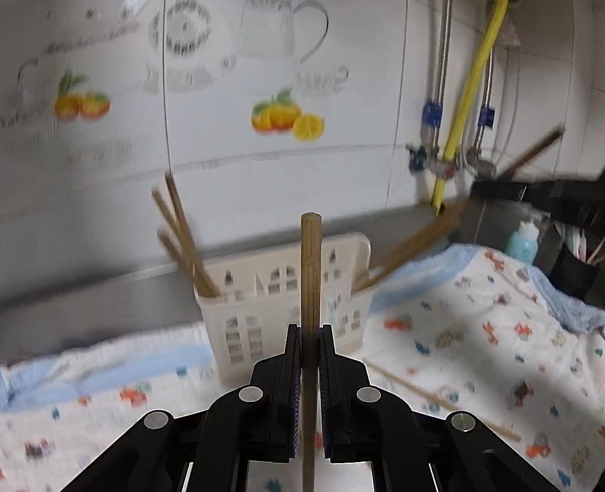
How much extra depth does the point at (535, 163) have over the point at (482, 426)?
17 inches.
Tell me how far into the scene the point at (250, 335) sits, measured from the camera.
12 inches.
What's the camera depth reading for the point at (557, 239)?
19 inches.
Give me the depth of the point at (276, 177).
15 inches.
how far away is the point at (535, 163) from the point at (492, 342)
16 inches.
depth of the point at (289, 138)
15 inches.
